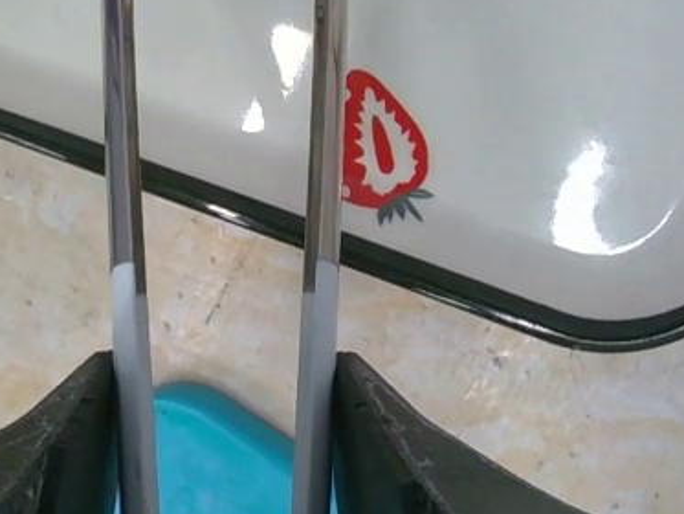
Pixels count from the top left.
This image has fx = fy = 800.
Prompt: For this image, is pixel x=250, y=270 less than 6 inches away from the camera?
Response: no

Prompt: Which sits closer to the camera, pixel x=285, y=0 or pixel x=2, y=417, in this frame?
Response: Going with pixel x=285, y=0.

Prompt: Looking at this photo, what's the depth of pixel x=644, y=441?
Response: Roughly 10.0 inches from the viewpoint.

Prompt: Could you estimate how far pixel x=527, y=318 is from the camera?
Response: Depth: 9.0 inches.

